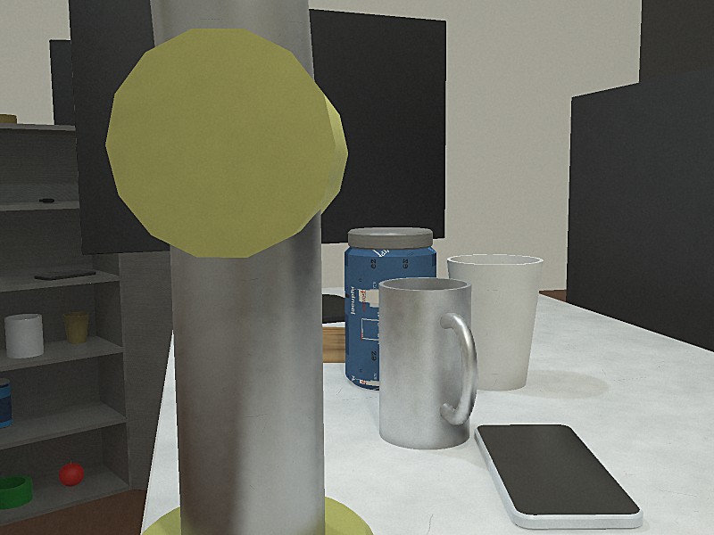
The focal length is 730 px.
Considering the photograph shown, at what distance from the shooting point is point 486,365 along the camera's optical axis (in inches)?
25.02

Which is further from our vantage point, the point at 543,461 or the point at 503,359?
the point at 503,359

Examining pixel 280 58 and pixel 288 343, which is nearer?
pixel 280 58

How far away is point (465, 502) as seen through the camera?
0.421 metres

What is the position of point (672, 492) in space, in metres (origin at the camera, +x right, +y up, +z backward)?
(0.186, -0.133, -0.432)

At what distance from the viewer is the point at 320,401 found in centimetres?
30.1

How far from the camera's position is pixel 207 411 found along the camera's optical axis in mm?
278

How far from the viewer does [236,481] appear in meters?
0.278

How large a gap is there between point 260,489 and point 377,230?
39.7 centimetres

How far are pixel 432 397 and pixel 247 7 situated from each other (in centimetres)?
31.3

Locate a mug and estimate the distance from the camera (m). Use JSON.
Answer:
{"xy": [426, 362], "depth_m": 0.495}

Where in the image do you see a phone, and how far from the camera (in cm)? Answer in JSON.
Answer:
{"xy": [553, 479], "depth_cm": 43.3}

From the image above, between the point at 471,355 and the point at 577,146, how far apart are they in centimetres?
93.4

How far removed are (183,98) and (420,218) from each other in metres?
0.835

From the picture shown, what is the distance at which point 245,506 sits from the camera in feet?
0.917

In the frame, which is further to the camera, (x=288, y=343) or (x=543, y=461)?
(x=543, y=461)

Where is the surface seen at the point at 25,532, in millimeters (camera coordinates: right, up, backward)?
(-809, -648, -1788)

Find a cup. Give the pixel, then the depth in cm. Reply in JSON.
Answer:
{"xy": [501, 314], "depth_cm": 62.3}

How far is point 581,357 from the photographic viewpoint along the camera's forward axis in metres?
0.757

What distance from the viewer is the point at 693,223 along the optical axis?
1.002 meters
